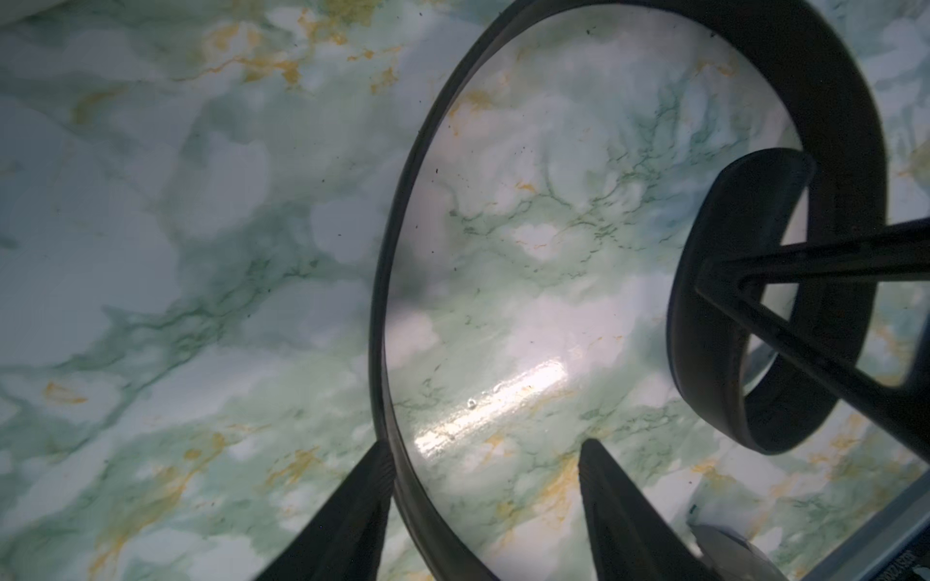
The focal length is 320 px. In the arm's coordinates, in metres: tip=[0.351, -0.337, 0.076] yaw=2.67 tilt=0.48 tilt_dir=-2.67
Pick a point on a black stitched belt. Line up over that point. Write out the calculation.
Black stitched belt: pixel (780, 33)
Where the gripper would land: (442, 377)
Offset right in the picture ≈ 0.179 m
Offset up in the picture ≈ 0.161 m
Picture right, in the arm's axes = (cos(yaw), sin(yaw)) = (cos(2.67), sin(2.67)) = (-0.891, 0.454)
Picture up, in the arm's axes = (-sin(yaw), cos(yaw)) = (-0.454, -0.891)
Move = offset right * picture right + offset up * picture up = 0.179 * (-0.891, 0.454) + 0.161 * (-0.454, -0.891) = (-0.233, -0.062) m
New position = tip + move = (0.351, -0.337) + (-0.233, -0.062) = (0.118, -0.399) m
Length of the move = sqrt((-0.233)^2 + (-0.062)^2) = 0.241 m
Already lined up (within 0.02 m)? 0.241 >= 0.02, so no
